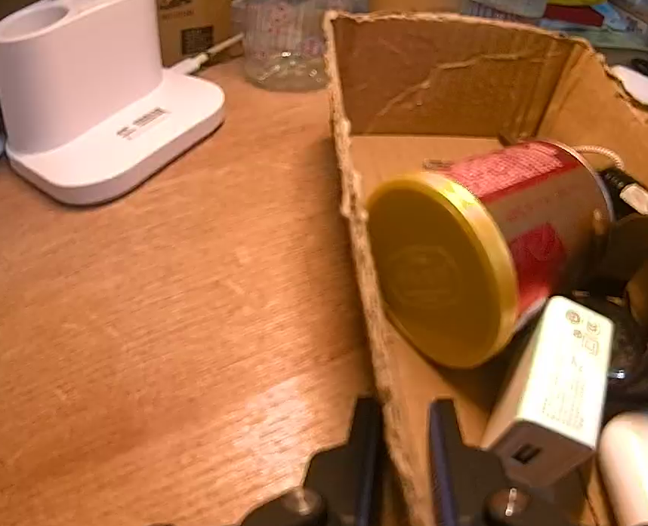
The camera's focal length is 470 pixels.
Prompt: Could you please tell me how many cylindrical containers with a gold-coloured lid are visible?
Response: There is one cylindrical container with a gold-coloured lid.

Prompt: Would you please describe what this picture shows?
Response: A dark two-fingered gripper reaches over the edge of an open cardboard box holding a can and a white power adapter, with a white device standing nearby on a wooden table.

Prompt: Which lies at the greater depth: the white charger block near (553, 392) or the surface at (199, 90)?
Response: the surface at (199, 90)

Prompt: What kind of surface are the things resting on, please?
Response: A brown wooden tabletop

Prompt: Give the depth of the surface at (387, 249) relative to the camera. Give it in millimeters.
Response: 130 millimetres

